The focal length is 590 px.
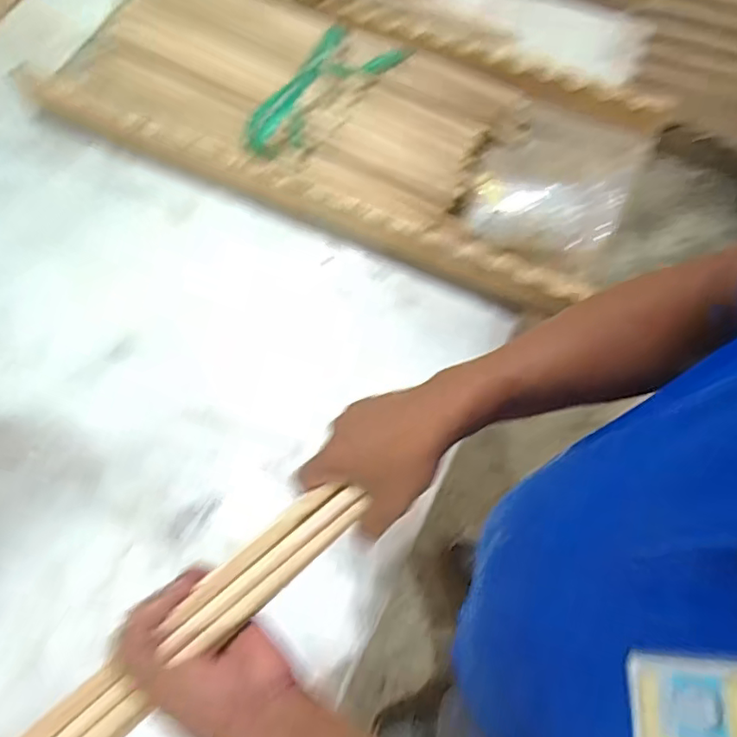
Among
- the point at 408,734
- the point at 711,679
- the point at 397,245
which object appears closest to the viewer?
the point at 711,679

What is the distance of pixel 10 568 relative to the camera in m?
0.648

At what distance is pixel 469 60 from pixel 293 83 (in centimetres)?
25.8

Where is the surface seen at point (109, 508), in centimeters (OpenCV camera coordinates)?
(-29.7, 16.0, 67.8)

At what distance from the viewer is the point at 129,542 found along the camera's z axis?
2.164 feet

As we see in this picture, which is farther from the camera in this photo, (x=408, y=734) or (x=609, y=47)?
(x=408, y=734)

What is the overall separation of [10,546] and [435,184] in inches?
26.11

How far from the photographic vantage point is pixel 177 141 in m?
0.843

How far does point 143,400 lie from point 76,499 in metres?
0.134

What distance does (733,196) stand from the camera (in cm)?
163.8

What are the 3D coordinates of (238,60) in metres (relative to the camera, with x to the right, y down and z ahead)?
(-0.195, -0.460, 0.867)

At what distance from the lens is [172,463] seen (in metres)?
0.688

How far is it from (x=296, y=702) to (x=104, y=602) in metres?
0.343

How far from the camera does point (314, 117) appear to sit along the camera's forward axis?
806 mm

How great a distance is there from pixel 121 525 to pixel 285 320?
1.018ft

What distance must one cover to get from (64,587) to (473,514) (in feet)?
3.185

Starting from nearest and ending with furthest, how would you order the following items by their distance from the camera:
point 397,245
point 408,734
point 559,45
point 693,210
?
point 397,245, point 559,45, point 408,734, point 693,210

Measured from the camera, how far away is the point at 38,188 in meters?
0.794

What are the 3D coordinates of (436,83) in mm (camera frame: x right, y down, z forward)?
(99, -413, 838)

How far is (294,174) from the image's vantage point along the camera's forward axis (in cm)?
79.2

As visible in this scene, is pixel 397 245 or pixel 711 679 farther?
pixel 397 245

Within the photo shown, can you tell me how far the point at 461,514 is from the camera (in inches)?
55.49

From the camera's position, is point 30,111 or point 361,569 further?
point 30,111
